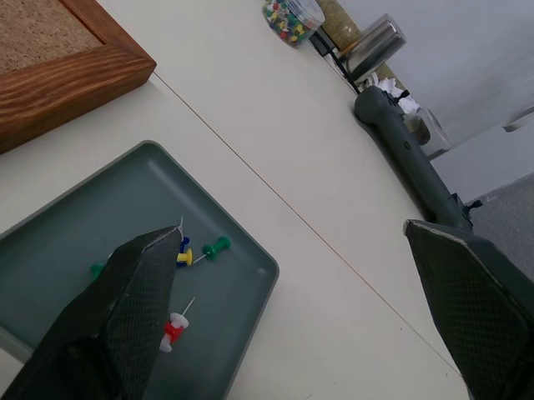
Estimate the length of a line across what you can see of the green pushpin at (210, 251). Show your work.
Physical size ≈ 1.9 cm
Edges: (201, 259), (227, 237)
Size in pixels = √((227 − 201)² + (259 − 237)²) = 34 px
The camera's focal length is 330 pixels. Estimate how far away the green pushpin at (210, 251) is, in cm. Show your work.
Depth = focal length × physical size ÷ size in pixels = 330 × 1.9 ÷ 34 = 18.4 cm
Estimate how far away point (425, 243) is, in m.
0.089
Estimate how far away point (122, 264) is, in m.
0.069
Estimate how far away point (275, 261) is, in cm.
19.4
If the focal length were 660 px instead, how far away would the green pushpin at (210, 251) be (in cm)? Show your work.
Depth = focal length × physical size ÷ size in pixels = 660 × 1.9 ÷ 34 = 36.9 cm
